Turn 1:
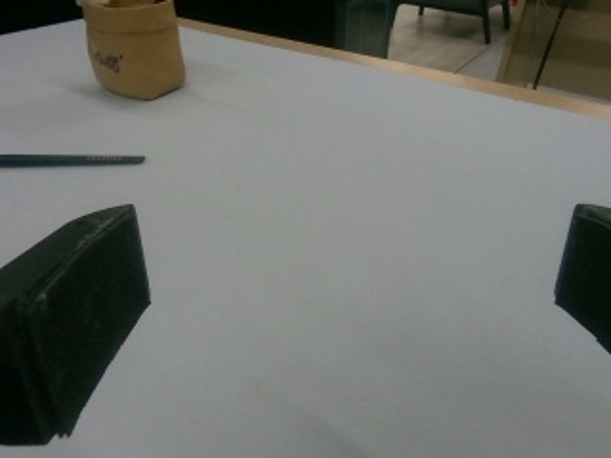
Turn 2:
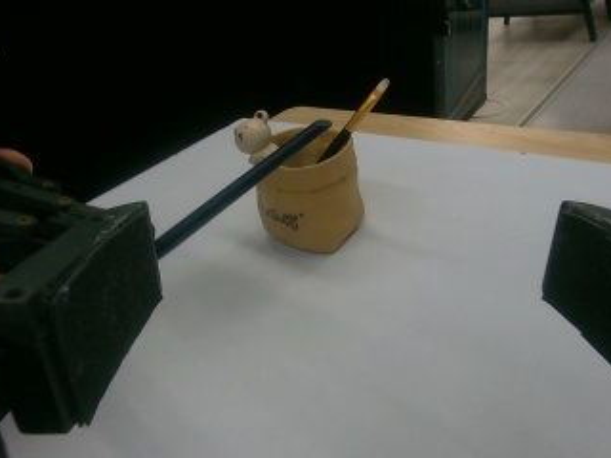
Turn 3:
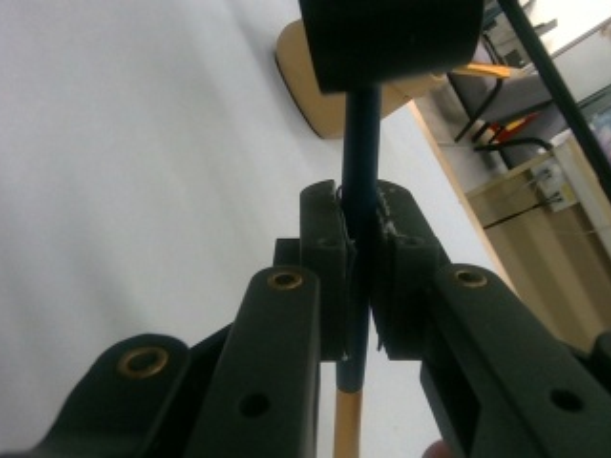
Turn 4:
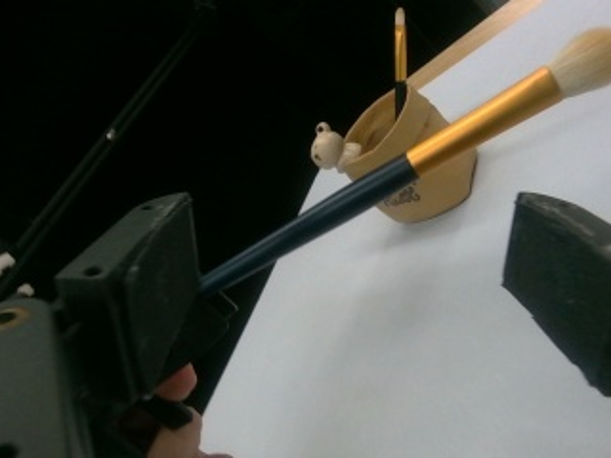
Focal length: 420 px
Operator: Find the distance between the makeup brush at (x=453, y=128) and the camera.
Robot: The makeup brush at (x=453, y=128) sits about 9.3 cm away.
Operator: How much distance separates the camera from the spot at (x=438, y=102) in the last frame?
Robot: 41.3 cm.
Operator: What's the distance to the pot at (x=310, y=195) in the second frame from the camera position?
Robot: That's 29.0 cm.
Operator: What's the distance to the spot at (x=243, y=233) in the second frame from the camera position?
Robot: 37.0 cm or so.
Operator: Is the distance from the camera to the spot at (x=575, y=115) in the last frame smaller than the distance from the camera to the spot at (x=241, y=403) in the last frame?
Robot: Yes
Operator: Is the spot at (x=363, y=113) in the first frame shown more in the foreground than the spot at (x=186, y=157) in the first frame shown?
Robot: No
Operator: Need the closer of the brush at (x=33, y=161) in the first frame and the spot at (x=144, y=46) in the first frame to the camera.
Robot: The brush at (x=33, y=161) in the first frame, I think.
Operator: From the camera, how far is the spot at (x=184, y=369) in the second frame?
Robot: Roughly 25.9 cm.
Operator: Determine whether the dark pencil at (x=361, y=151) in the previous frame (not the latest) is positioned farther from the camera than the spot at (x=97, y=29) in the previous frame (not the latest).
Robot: No
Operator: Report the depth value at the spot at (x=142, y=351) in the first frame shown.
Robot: Around 17.7 cm.
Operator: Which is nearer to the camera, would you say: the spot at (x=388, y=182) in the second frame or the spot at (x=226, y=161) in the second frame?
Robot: The closer one is the spot at (x=388, y=182) in the second frame.
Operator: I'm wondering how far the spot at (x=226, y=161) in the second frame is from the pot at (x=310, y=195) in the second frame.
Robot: Looks like 24.4 cm.
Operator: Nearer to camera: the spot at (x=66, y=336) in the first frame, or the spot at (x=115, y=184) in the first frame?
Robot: It looks like the spot at (x=66, y=336) in the first frame is nearer.
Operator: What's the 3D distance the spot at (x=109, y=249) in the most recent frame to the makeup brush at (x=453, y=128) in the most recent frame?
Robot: ~7.6 cm
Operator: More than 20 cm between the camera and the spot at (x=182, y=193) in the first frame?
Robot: Yes
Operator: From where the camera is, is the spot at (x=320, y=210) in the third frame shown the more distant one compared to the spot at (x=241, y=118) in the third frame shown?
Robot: No
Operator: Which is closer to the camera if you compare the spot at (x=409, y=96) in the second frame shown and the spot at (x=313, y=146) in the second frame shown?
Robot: the spot at (x=313, y=146) in the second frame shown
